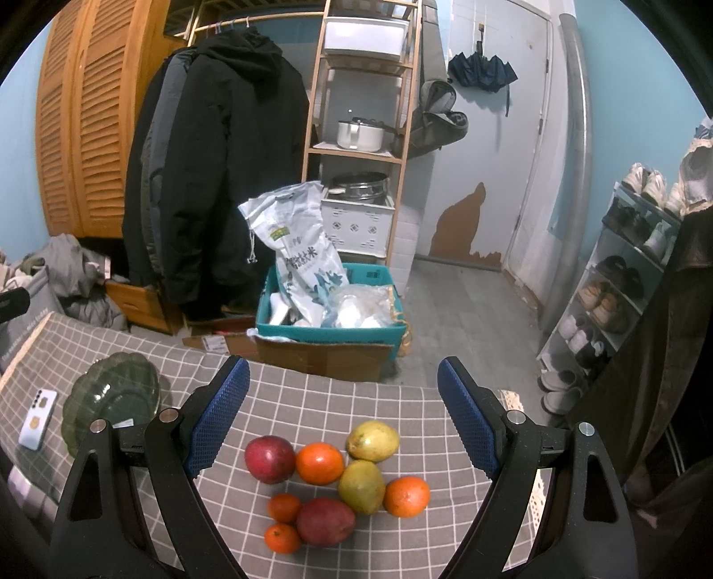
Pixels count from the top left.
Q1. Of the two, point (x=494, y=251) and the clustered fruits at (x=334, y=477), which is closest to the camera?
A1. the clustered fruits at (x=334, y=477)

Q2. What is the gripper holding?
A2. Nothing

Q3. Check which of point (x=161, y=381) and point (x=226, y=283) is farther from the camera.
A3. point (x=226, y=283)

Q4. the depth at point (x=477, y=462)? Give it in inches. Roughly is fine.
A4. 3 inches

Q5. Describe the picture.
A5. Two black gripper fingers with blue pads reach over a checked cloth with a group of fruits, a green bowl and a phone, in a room with hanging jackets, shelves and a shoe rack.

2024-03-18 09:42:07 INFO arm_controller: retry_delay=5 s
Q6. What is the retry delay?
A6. The retry delay is 5 s.

